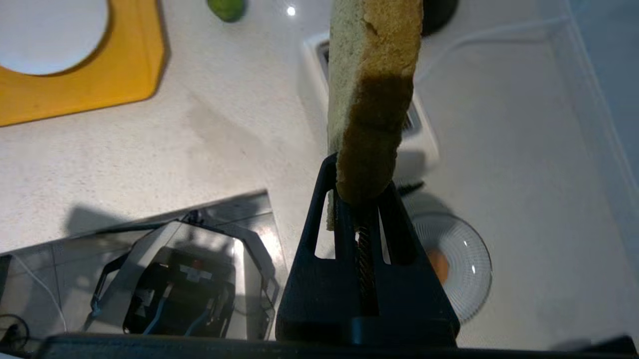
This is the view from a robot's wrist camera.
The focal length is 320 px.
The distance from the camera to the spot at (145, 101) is 54 centimeters.
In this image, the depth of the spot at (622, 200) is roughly 57 centimeters.
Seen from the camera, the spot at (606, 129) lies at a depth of 57 centimeters.
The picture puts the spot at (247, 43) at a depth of 57 centimeters.
